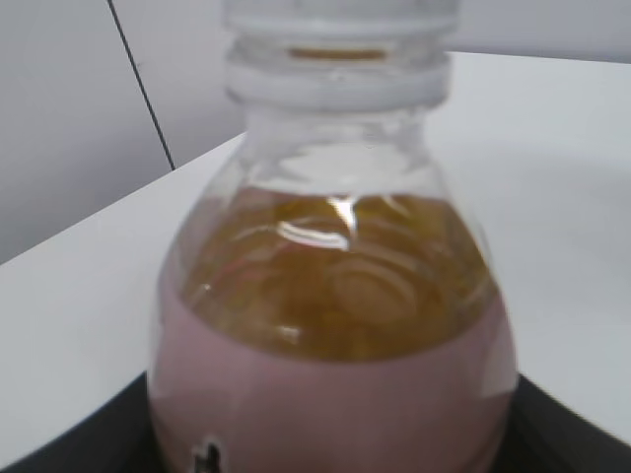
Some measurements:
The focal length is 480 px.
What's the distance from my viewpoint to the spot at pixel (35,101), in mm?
462
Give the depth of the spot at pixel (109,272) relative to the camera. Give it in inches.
15.4
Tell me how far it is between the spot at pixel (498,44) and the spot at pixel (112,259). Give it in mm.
565
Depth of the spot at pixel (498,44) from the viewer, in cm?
67.0
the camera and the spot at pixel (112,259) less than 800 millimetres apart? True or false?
true
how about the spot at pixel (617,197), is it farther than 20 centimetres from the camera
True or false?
true
